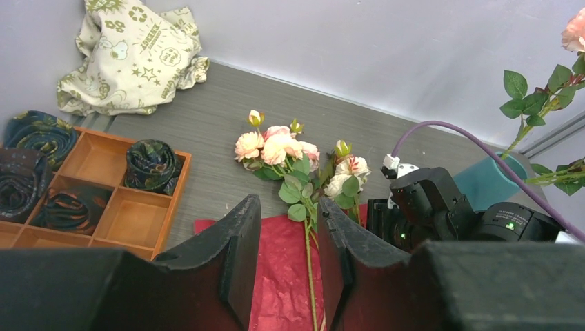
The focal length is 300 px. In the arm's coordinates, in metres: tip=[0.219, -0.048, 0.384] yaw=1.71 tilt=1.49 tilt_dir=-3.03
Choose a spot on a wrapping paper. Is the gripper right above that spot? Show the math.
Wrapping paper: at (281, 306)
Spot straight below the gripper: (214, 316)
Gap right in the image: about 0.101 m
Gap up in the image: about 0.020 m
Image right, in the arm's axes = (cos(yaw), sin(yaw)) = (cos(1.71), sin(1.71)) = (-0.139, 0.990)
Image up, in the arm's axes = (-sin(yaw), cos(yaw)) = (-0.990, -0.139)
Move = gap right * image right + gap up * image up = 0.101 * (-0.139, 0.990) + 0.020 * (-0.990, -0.139) = (-0.034, 0.097) m
New position = tip + move = (0.219, -0.048) + (-0.034, 0.097) = (0.185, 0.049) m
Distance to move = sqrt((-0.034)^2 + 0.097^2) = 0.103 m
Lined up (within 0.02 m)? 0.103 >= 0.02, so no
